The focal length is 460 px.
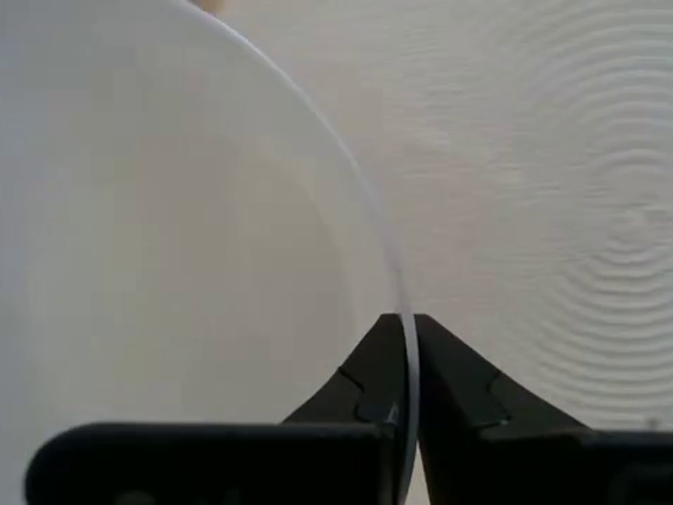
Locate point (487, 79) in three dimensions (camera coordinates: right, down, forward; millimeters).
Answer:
(59, -68, 174)

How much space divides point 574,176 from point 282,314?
0.400ft

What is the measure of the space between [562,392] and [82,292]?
0.179 meters

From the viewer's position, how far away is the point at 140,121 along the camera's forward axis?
0.137 m

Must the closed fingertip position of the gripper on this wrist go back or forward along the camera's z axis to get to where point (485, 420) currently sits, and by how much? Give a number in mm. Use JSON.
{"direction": "back", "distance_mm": 51}

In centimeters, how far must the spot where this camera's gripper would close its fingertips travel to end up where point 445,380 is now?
3.8

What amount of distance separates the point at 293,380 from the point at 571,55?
156 mm

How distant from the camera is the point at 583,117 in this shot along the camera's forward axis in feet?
0.548

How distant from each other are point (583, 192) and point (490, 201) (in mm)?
35

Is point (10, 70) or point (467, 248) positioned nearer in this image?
point (10, 70)

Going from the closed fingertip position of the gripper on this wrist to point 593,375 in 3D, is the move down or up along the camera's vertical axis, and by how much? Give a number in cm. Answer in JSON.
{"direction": "down", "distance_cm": 2.9}

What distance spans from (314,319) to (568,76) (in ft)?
0.434

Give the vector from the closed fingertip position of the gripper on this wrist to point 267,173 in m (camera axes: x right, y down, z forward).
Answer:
(-0.038, -0.044, 0.030)

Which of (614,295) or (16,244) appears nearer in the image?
(16,244)

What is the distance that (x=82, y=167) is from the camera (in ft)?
0.465

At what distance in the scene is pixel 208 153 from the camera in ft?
0.455

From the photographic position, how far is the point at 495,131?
175 mm

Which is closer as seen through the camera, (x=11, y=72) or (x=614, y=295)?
(x=11, y=72)

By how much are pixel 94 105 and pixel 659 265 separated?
0.202m

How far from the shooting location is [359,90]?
0.607ft

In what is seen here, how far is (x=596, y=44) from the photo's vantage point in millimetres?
164

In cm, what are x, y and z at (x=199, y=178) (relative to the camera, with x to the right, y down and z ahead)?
(-4.1, -2.2, 14.1)

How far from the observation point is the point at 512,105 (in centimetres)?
17.3

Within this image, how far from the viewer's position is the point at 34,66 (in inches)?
5.16

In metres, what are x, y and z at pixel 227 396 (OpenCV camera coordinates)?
(-0.033, 0.044, 0.141)
